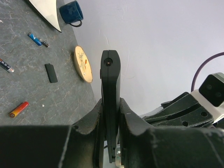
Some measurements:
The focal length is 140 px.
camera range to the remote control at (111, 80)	8.7 centimeters.
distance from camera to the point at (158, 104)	82.3 centimeters.
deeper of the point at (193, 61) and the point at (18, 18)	The point at (193, 61).
